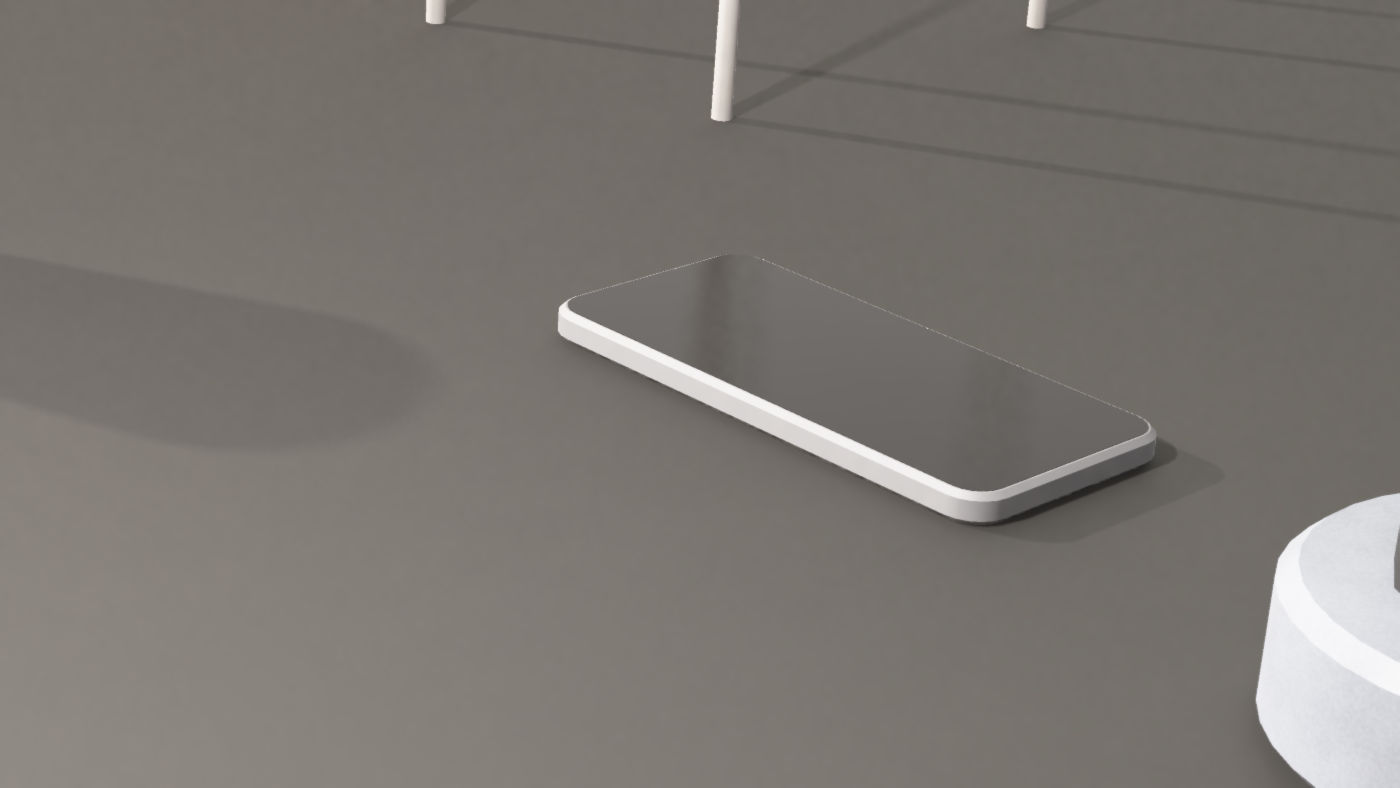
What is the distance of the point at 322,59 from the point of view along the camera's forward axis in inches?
39.09

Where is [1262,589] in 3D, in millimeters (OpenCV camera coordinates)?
(122, 42, 690)

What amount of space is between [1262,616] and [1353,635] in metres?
0.084

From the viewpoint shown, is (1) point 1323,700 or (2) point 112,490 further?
(2) point 112,490

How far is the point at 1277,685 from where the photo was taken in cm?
61.5

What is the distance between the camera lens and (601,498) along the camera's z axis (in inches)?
27.97

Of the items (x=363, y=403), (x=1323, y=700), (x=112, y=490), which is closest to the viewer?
(x=1323, y=700)

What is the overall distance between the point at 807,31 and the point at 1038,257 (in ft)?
0.689

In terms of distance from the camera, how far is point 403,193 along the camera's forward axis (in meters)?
0.885

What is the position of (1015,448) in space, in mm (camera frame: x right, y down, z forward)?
(72, 12, 731)

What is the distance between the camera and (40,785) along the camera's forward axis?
22.86 inches

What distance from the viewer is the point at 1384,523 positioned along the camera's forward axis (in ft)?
2.105

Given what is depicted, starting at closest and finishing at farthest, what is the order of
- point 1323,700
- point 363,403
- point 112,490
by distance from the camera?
point 1323,700 → point 112,490 → point 363,403

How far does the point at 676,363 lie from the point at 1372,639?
0.222 meters

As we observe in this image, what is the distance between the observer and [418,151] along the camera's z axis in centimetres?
91.9

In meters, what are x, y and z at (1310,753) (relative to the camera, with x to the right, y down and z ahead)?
(0.116, 0.068, 0.604)

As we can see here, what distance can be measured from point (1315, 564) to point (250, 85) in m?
0.446

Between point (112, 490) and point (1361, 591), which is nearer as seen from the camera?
point (1361, 591)

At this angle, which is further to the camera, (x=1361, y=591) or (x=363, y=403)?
(x=363, y=403)

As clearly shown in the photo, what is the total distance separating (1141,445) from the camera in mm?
741

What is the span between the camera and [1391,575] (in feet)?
2.032

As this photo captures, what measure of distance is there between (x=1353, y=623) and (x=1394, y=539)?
4.2 centimetres
